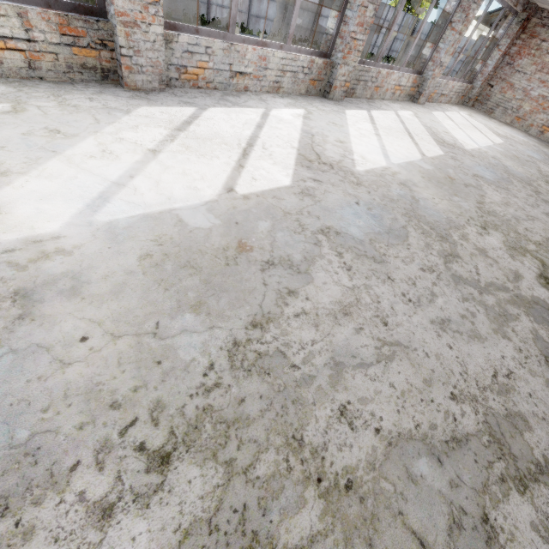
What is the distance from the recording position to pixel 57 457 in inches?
45.9

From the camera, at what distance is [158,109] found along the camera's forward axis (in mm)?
3773

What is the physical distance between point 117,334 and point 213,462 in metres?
0.87

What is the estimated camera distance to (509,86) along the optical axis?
35.6 ft

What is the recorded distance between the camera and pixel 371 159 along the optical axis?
14.8 ft

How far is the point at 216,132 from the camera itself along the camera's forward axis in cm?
374

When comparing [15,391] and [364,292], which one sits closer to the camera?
[15,391]

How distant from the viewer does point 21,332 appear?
57.4 inches

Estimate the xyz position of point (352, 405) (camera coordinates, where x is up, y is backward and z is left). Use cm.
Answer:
(-78, -164, -46)

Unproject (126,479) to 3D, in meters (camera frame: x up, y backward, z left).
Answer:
(-0.88, -1.17, 0.63)

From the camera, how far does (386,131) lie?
5875 mm

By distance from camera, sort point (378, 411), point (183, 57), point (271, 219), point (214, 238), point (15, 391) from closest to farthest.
1. point (15, 391)
2. point (378, 411)
3. point (214, 238)
4. point (271, 219)
5. point (183, 57)

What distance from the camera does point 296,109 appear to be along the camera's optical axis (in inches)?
211

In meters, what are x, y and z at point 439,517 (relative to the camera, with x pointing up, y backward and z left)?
(-1.21, -1.36, -0.82)

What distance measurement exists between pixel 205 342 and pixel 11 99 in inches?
144

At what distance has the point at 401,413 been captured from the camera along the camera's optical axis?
66.1 inches

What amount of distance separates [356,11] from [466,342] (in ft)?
21.5

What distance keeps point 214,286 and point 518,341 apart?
2633mm

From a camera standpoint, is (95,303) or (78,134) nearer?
(95,303)

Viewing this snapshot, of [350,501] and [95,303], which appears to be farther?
[95,303]

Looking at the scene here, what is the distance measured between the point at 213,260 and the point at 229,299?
1.29ft

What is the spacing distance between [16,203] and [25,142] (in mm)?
956

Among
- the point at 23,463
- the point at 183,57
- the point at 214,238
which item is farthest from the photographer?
the point at 183,57
